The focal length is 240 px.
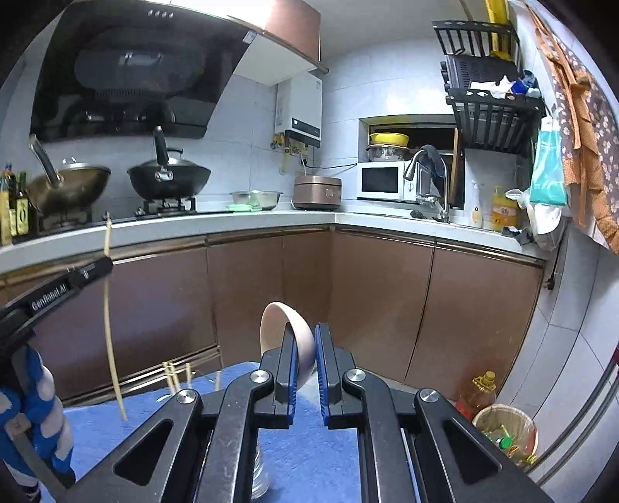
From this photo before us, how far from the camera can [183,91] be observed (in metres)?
0.688

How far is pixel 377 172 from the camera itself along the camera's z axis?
4.526ft

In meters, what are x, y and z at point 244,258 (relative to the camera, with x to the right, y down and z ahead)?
(-0.187, -0.034, 0.706)

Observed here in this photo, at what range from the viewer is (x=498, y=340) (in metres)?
0.651

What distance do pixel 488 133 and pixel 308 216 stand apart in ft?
3.253

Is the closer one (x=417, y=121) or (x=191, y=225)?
(x=191, y=225)

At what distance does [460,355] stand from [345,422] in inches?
38.08

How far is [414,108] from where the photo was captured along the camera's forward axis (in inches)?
44.97

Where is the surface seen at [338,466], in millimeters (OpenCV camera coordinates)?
(51, 311, 279)

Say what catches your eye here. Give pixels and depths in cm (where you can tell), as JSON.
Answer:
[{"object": "towel", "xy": [143, 409], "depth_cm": 33.3}, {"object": "holder", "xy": [257, 475]}, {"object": "bowl", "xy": [284, 328]}, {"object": "microwave", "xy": [381, 181], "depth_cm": 137.6}]

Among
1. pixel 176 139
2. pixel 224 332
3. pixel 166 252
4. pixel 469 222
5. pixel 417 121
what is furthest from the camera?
pixel 417 121

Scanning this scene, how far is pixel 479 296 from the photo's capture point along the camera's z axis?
694 mm

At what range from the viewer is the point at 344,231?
1.021 metres

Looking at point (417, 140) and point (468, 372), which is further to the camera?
point (417, 140)

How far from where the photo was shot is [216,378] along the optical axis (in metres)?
0.477

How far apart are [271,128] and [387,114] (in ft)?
2.537

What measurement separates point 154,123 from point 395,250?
118.5cm

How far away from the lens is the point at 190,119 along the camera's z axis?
85.2 cm
